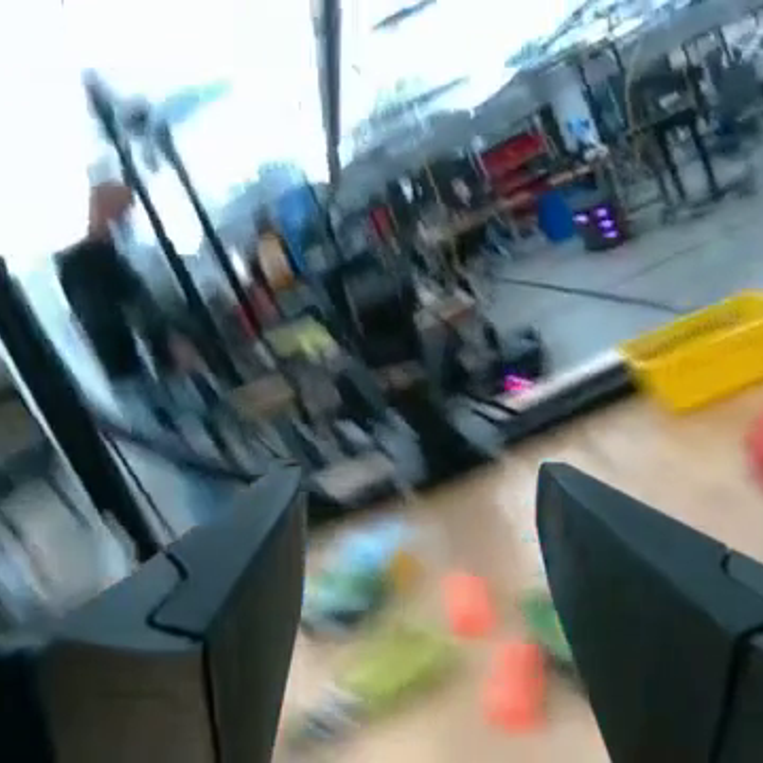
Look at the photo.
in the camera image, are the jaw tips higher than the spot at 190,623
yes
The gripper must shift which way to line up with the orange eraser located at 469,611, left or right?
right
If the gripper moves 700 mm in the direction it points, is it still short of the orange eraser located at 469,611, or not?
no
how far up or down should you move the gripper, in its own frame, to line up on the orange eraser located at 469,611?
down 263 mm
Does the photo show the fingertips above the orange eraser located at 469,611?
yes
